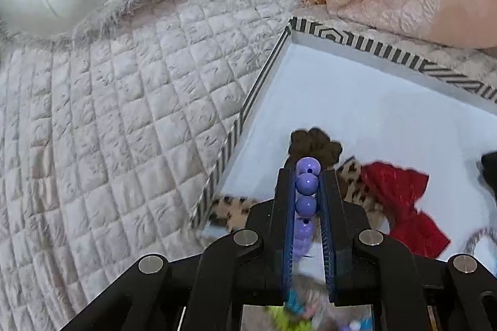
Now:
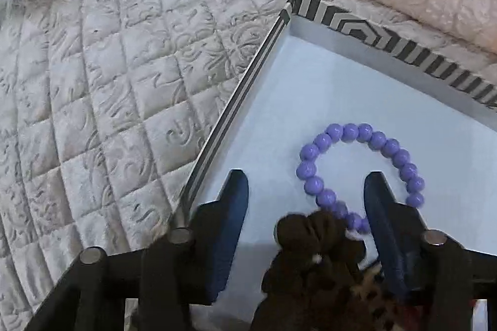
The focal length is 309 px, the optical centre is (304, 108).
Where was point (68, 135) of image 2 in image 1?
[159, 104]
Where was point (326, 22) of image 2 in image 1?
[311, 32]
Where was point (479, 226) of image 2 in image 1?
[424, 146]
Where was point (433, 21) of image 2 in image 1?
[386, 26]
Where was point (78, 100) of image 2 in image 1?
[164, 85]
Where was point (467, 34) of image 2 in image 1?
[411, 32]
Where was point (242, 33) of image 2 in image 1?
[264, 43]
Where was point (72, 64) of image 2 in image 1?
[157, 66]
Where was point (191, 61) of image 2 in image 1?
[235, 60]
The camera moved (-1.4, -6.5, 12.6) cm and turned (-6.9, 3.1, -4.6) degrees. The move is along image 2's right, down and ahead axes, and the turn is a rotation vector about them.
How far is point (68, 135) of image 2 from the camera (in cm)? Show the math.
Same point in image 1: (159, 104)
Lens distortion: too large to triangulate
Estimated depth ≈ 14.5 cm
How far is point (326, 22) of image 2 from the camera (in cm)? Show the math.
Same point in image 1: (311, 32)
Lens distortion: small
With the camera's turn undone = (311, 32) rotated by (6.9, -3.1, 4.6) degrees = (302, -9)
Parallax in y = -9 - 22 = -31 px
Pixels from centre = -9 - 108 = -117 px
Depth = (focal length × move down - pixels from centre × move ahead) / parallax = (309 × (-6.5) - (-117) × 12.6) / (-31) = (-2008.5 - (-1474.2)) / (-31) = -534.3 / (-31) = 17.2 cm
